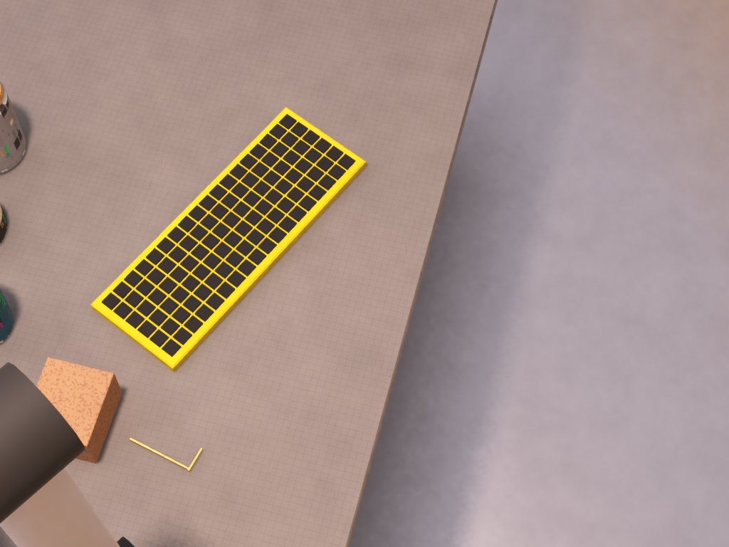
Relative to the camera, point x=151, y=320 sits at a depth of one hundred fifty-one centimetres.
Relative to the camera, the hex key at x=167, y=457 sits at a depth of one hundred forty-four centimetres.
Relative to the camera, the box at x=82, y=401 sits at a depth of one hundred forty-one centimetres.
Relative to the camera, the keyboard at x=228, y=238 sits at a depth of one hundred fifty-six centimetres.
Relative to the camera, point x=169, y=319 sits at a depth of one hundred fifty-one centimetres.
Relative to the camera, point x=319, y=346 sits at a depth of one hundred fifty-one centimetres.
The photo places point x=285, y=242 at a depth of one hundred fifty-six centimetres.
